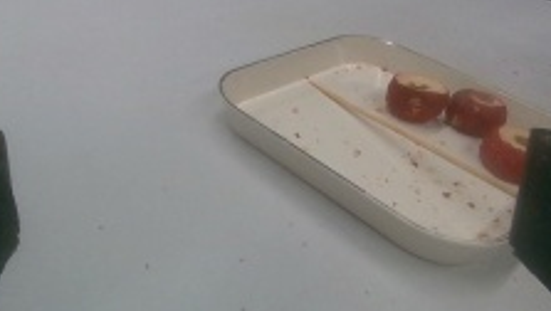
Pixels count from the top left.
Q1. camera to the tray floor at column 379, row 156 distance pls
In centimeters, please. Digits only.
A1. 26.8

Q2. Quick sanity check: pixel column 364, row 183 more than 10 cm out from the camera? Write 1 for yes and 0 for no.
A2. 1

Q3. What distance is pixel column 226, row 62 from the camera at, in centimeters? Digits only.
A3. 32.6

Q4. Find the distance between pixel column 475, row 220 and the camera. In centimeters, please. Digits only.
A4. 24.3

